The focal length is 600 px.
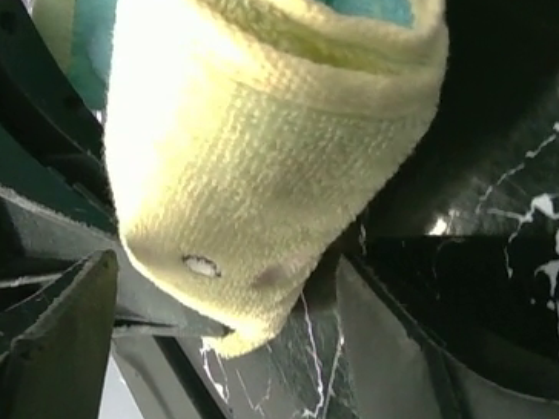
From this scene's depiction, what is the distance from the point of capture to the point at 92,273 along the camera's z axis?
12.4cm

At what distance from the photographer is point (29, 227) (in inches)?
6.75

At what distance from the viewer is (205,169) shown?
0.323 ft

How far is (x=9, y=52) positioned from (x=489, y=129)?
0.466 ft

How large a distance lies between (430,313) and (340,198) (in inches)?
0.97

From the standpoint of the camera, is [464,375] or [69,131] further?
[69,131]

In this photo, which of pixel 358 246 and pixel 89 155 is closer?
pixel 358 246

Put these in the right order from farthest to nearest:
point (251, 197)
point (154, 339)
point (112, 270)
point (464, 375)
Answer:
1. point (154, 339)
2. point (112, 270)
3. point (251, 197)
4. point (464, 375)

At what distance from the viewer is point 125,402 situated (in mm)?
521

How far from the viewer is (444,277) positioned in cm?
12.7

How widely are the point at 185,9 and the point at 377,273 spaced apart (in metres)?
0.070

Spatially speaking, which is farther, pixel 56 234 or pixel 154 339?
pixel 154 339

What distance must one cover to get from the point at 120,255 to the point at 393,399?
0.088 meters

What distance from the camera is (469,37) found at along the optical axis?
10.3cm

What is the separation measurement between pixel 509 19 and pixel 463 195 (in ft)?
0.110

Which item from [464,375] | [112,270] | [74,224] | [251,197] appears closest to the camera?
[464,375]

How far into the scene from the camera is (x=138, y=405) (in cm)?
44.9

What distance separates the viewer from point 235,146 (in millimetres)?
92

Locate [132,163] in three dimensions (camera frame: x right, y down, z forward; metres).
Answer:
(-0.027, -0.008, 0.108)

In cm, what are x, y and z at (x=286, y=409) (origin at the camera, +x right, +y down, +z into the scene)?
(0.2, 7.2, 22.1)

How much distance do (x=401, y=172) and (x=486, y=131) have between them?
25mm

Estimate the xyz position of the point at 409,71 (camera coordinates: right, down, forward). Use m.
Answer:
(0.018, -0.020, 0.087)

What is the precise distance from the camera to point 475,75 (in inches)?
4.10
